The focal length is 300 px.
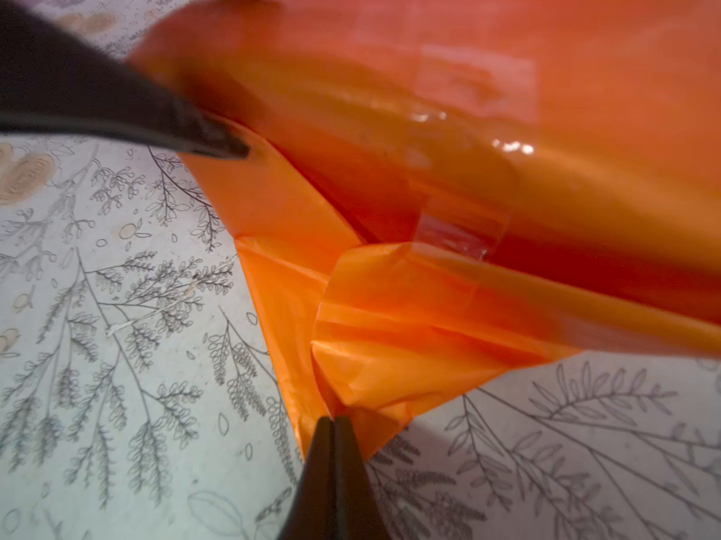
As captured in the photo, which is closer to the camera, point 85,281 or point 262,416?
point 262,416

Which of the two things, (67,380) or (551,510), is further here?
(67,380)

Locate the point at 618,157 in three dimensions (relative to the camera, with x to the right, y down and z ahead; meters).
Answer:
(0.042, -0.017, 0.054)

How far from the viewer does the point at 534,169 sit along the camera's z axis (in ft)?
0.180

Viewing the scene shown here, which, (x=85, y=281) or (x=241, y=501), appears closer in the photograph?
(x=241, y=501)

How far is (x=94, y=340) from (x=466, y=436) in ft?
0.496

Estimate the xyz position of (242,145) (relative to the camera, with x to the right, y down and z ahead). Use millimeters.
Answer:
(-32, -32, 79)

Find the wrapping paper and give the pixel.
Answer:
(375, 369)

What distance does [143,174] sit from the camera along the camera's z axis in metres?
0.164

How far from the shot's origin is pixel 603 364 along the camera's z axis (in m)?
0.111

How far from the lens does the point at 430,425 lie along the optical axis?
10.4 centimetres

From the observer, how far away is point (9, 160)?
6.96 inches

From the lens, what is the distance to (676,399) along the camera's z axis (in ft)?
0.347

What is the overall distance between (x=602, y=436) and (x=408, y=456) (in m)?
0.060

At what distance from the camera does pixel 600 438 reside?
0.333ft

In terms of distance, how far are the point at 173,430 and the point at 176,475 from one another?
1.4 centimetres

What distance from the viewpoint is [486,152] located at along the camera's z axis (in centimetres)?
5.6

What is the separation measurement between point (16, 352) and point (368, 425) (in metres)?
0.154
